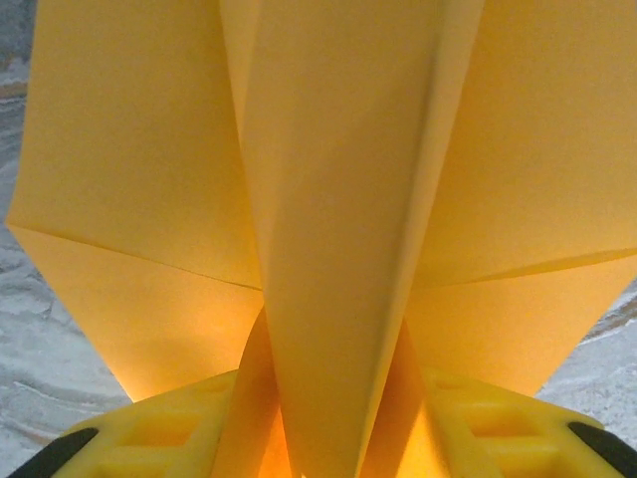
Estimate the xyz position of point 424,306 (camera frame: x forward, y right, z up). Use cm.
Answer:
(8.8, 2.3, -1.5)

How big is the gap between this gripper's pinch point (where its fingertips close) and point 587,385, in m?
0.070

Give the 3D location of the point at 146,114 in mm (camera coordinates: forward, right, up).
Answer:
(76, -35, 25)

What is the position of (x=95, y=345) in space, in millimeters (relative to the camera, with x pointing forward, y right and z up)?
(86, -51, -23)

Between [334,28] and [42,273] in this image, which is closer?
[334,28]

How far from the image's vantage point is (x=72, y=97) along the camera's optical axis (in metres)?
0.075

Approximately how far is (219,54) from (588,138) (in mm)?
78

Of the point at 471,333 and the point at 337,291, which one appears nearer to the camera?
the point at 337,291

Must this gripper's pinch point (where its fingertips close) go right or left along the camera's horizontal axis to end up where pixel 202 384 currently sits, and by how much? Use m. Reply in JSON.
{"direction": "left", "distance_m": 0.026}

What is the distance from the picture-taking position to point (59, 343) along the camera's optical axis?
0.086 metres

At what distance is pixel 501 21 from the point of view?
0.246ft

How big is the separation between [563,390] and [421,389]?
0.053 meters

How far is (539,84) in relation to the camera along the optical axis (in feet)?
0.257

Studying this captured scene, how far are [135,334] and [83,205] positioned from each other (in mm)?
30

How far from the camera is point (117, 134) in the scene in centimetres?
7.7

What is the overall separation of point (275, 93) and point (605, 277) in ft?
0.271

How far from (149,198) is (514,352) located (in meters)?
0.089

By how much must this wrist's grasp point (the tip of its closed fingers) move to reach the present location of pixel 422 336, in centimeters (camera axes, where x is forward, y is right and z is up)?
(-0.3, 2.2, 1.3)

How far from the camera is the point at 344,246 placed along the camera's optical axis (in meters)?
0.066

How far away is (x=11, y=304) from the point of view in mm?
83

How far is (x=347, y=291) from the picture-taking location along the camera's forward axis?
6.8cm

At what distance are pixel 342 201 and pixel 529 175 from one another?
4.5 centimetres

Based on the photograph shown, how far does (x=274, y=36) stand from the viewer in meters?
0.062
